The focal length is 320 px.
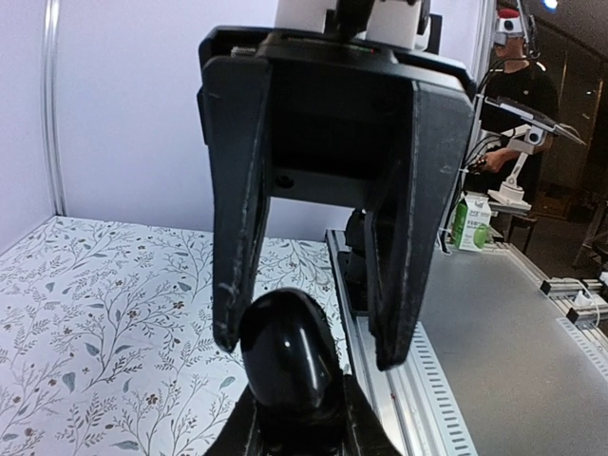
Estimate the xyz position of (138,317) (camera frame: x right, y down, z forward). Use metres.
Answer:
(-0.243, 0.140, 0.429)

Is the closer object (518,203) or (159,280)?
(159,280)

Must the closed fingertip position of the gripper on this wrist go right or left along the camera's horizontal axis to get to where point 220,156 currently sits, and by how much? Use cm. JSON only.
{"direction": "left", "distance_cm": 2.0}

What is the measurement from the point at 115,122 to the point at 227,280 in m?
0.762

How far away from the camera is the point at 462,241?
747mm

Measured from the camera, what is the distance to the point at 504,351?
43.2 cm

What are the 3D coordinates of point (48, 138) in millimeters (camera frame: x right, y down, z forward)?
(-646, -219, 638)

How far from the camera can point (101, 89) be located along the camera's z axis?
2.038 feet

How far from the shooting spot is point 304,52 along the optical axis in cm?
9.0

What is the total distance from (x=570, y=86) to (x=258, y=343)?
181.17 inches

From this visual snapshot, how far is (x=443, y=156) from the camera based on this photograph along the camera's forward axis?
81 millimetres

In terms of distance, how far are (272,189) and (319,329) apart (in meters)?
0.071

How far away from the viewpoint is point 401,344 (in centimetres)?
7.3

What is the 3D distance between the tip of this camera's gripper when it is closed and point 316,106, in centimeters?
9.0

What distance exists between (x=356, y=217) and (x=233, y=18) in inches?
18.99

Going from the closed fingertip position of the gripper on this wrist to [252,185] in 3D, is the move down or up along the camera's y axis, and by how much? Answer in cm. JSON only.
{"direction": "up", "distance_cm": 6.1}

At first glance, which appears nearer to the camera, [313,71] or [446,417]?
[313,71]

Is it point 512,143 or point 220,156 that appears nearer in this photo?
point 220,156

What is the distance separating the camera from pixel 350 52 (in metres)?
0.094

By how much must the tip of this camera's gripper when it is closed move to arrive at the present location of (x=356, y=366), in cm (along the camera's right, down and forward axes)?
(7.4, 13.9, 30.7)

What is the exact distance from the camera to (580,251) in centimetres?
236.4

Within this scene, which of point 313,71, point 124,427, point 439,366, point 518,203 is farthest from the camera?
point 518,203

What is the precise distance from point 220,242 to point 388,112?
66 millimetres

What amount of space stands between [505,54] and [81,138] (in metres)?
1.046

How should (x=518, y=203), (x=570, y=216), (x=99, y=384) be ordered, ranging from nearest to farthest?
(x=99, y=384), (x=518, y=203), (x=570, y=216)

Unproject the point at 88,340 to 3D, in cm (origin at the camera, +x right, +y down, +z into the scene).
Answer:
(-29.5, 16.2, 36.4)

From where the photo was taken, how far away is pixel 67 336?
14.15 inches
